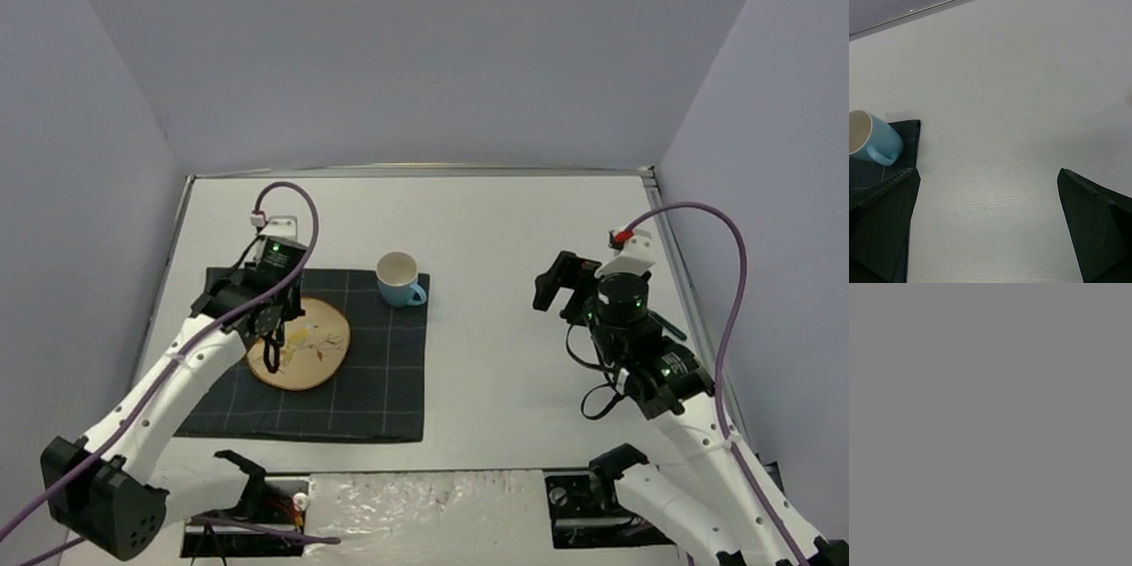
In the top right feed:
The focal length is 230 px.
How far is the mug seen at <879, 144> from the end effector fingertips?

0.302 m

